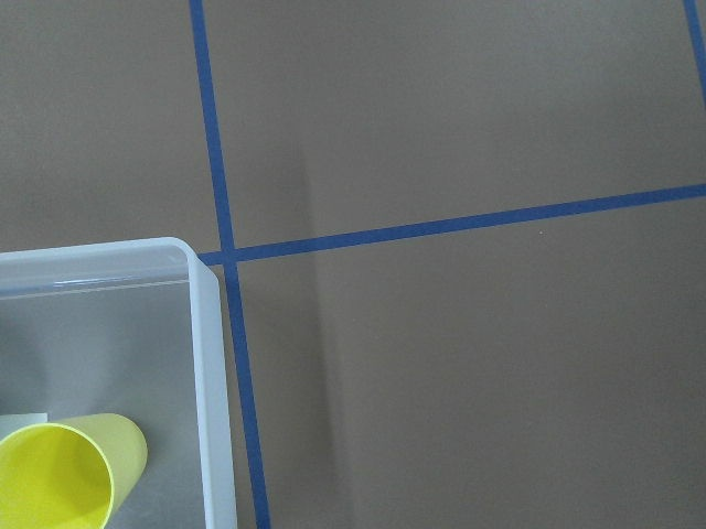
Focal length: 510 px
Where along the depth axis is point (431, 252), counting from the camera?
15.6 in or so.

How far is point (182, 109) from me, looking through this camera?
Around 15.6 in.

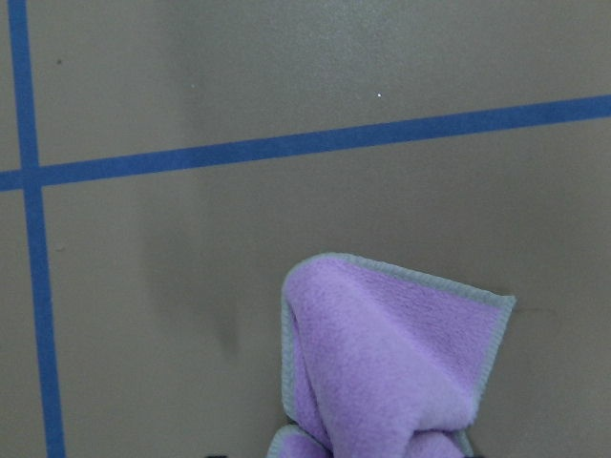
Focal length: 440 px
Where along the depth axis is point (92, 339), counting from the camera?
8.7 in or so.

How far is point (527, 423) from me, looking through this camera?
Around 8.0 in.

